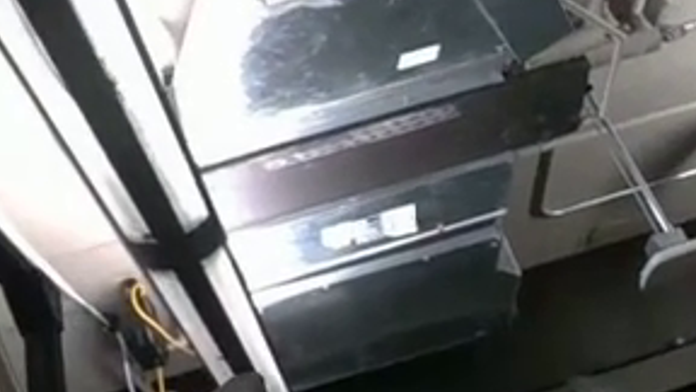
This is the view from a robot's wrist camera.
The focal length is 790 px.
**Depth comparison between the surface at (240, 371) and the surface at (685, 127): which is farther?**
the surface at (685, 127)

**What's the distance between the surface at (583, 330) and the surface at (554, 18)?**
approximately 227 centimeters

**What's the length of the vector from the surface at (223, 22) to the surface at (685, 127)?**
approximately 238 centimeters

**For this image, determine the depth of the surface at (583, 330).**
approximately 387 centimeters

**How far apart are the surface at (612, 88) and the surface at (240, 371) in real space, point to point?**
approximately 182 centimeters

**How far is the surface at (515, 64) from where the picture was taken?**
approximately 223 centimeters

